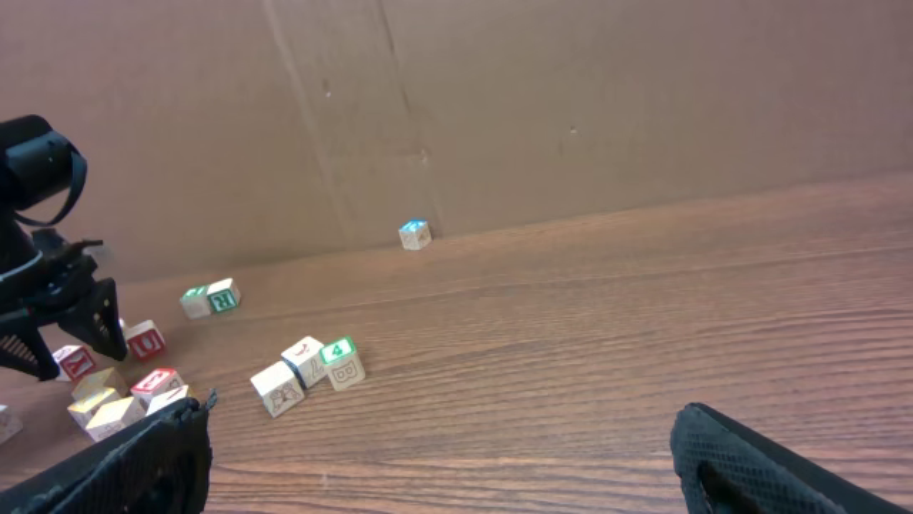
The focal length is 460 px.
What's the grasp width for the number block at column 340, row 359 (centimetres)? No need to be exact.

I'd estimate 3 centimetres.

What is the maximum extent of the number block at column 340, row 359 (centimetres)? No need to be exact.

around 4 centimetres

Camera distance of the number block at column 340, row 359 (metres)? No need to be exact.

It's 0.39 metres away.

